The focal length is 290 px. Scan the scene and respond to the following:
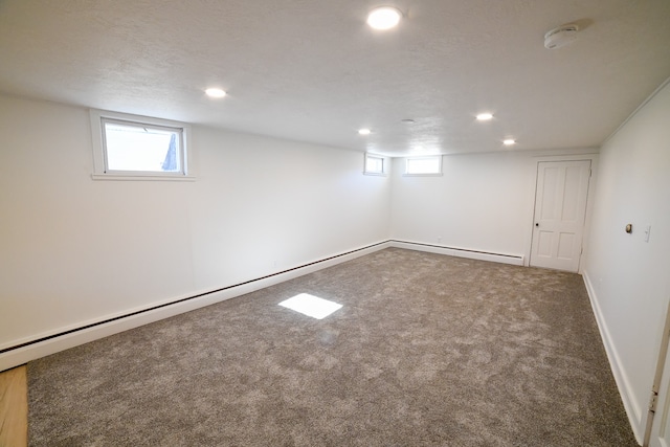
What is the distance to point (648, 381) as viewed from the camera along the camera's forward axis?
1.74 m

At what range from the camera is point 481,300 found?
388cm

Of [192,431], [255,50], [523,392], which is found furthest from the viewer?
[523,392]

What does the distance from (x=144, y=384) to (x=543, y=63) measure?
3.47 m

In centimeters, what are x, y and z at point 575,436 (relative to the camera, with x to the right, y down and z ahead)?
(149, 132, 178)

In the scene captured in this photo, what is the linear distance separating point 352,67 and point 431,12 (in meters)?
0.64

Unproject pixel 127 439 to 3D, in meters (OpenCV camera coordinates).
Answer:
(-1.27, 1.32, 1.75)

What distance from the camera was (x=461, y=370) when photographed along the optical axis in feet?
7.93

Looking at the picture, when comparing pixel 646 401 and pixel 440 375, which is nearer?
pixel 646 401

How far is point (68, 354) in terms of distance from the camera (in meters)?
2.62

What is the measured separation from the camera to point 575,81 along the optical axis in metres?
1.86

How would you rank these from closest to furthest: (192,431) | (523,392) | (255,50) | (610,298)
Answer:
(255,50) < (192,431) < (523,392) < (610,298)

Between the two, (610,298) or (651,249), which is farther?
(610,298)

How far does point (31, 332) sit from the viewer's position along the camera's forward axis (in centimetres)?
258

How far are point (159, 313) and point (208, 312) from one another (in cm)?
52

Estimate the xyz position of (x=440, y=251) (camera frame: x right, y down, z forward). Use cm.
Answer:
(242, 65, 659)

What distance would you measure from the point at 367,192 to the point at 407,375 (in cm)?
468

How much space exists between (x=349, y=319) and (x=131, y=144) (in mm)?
3111

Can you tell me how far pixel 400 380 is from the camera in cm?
228

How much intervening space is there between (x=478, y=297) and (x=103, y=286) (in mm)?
4531

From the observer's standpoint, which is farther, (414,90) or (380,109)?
(380,109)

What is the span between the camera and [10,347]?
2449mm

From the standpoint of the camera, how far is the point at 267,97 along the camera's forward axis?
7.67 feet
